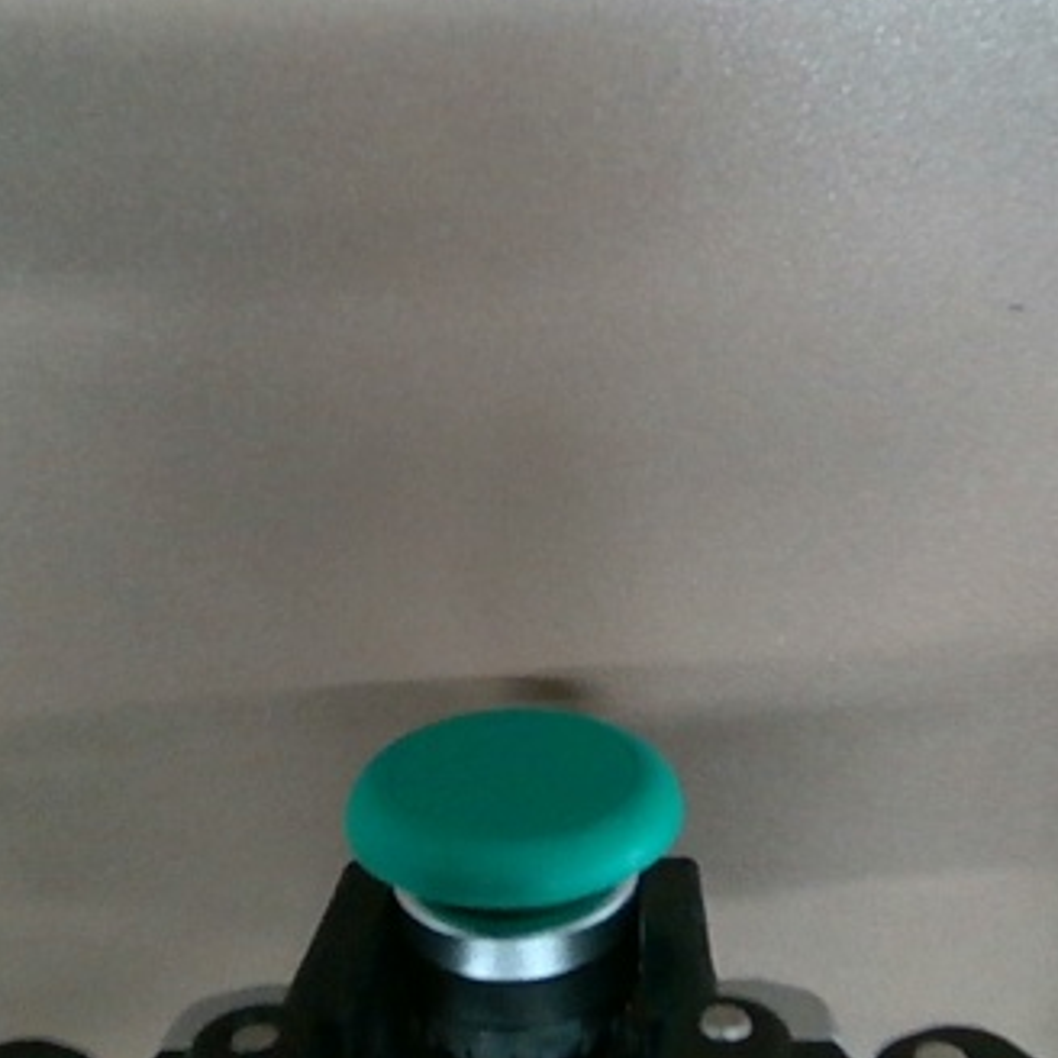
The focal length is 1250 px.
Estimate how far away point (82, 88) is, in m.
0.139
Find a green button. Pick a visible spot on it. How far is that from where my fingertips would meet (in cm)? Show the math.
Where the fingertips would meet: at (519, 927), depth ≈ 16.4 cm
Green button: at (498, 808), depth ≈ 13.9 cm
Ahead = object depth - fingertip depth = 13.9 - 16.4 = -2.5 cm
Right of the fingertips ≈ -0.1 cm
Down from the fingertips ≈ -2.2 cm
Distance = √(ahead² + right² + down²) = √((-2.5)² + (-0.1)² + (-2.2)²) = 3.3 cm
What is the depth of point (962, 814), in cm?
17.3
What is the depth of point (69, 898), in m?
0.173
